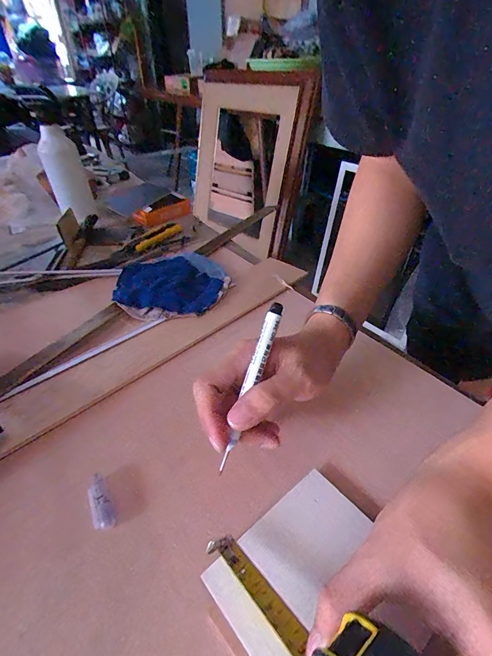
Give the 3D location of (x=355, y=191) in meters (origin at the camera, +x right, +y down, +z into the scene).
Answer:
(0.120, -0.150, 0.380)

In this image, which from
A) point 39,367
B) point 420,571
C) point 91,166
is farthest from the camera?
point 91,166

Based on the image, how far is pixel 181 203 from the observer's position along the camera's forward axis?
0.722 m

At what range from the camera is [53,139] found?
660 millimetres

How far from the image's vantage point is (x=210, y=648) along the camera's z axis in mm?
201

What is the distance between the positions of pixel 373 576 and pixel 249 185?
2.714 metres

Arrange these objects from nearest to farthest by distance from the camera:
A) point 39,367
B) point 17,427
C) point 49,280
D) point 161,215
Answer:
point 17,427 < point 39,367 < point 49,280 < point 161,215

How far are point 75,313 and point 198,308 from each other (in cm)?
21.9

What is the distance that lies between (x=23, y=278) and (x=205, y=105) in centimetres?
188.2

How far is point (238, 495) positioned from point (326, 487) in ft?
0.226

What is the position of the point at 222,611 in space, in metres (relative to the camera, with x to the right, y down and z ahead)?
(-0.014, 0.173, 0.212)

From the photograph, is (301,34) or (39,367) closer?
(39,367)

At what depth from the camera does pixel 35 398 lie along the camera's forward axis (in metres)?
0.351

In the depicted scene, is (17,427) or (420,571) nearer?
(420,571)

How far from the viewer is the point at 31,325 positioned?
50.3 cm

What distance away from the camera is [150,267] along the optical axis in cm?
52.2

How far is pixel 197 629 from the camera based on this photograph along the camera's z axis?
0.208m

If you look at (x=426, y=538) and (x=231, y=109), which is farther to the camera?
(x=231, y=109)

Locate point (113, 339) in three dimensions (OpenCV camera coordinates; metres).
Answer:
(-0.157, 0.013, 0.412)

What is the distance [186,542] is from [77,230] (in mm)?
555

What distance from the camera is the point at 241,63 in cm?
221.7

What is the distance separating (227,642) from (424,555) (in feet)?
0.408

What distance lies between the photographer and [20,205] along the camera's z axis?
733 millimetres
